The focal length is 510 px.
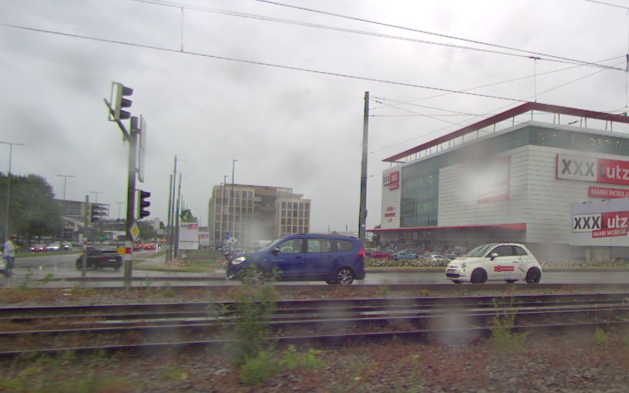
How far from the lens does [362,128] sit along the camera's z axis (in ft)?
117

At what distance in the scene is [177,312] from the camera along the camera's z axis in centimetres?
1019

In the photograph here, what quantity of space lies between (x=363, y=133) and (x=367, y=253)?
20.1m

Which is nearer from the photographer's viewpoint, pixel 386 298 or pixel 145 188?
pixel 386 298

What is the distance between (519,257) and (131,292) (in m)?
12.8

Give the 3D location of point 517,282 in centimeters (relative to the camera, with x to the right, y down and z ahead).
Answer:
(678, 273, 1610)

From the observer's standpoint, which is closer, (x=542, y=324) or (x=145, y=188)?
(x=542, y=324)

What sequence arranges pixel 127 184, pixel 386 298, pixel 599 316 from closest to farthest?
pixel 599 316, pixel 386 298, pixel 127 184

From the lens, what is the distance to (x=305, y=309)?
10.8 meters

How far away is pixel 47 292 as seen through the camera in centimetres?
1250

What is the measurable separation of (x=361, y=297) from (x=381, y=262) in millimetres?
24580

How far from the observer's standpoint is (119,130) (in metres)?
20.1

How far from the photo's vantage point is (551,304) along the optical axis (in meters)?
11.5

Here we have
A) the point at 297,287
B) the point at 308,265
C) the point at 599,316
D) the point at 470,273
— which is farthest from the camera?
the point at 470,273

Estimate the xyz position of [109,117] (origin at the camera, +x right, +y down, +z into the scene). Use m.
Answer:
(-6.41, -2.37, 16.99)

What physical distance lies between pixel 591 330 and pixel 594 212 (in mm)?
44489

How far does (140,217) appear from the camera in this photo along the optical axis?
842 inches

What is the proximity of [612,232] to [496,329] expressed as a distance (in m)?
42.4

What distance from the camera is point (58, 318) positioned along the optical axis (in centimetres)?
886

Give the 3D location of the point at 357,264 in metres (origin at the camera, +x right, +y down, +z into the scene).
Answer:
(1.42, 2.12, 16.28)

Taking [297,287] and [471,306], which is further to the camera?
[297,287]

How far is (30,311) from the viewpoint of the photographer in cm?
1081

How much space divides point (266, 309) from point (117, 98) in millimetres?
13102
